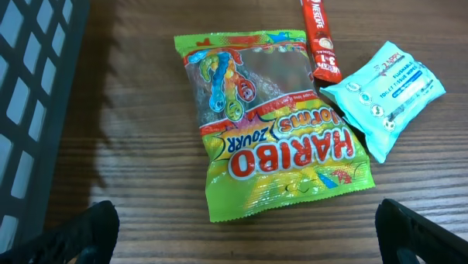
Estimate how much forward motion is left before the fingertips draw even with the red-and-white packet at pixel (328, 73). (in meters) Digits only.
0.186
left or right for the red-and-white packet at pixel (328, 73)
right
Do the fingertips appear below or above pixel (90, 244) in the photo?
above
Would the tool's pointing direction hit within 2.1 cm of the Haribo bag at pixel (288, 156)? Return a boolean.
false
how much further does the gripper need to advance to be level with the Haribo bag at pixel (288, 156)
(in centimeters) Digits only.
9.4
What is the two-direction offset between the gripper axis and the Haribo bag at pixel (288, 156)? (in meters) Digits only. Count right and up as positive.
[0.031, -0.036]
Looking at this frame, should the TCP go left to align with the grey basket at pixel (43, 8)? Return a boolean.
true
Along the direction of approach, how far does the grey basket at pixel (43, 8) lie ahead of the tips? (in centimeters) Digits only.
13.7
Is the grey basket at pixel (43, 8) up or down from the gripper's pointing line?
up
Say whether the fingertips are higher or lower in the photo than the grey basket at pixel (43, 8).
lower
